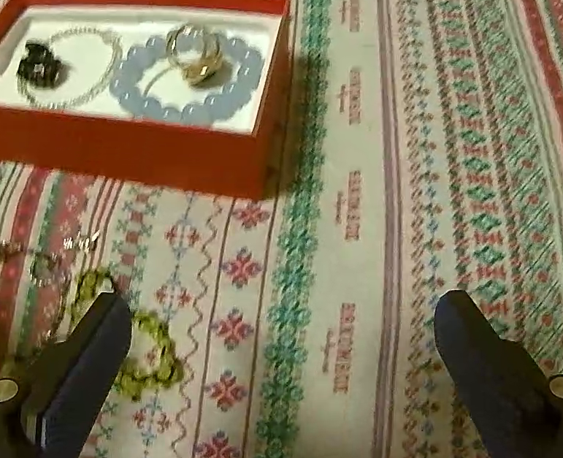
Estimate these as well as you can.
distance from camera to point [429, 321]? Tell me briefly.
Roughly 0.192m.
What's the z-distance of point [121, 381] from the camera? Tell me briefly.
0.186m, roughly.
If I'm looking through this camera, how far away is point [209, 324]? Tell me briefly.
Somewhere near 0.199m.
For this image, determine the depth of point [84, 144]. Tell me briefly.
Looks like 0.198m.
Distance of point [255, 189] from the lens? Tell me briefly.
About 0.212m from the camera.
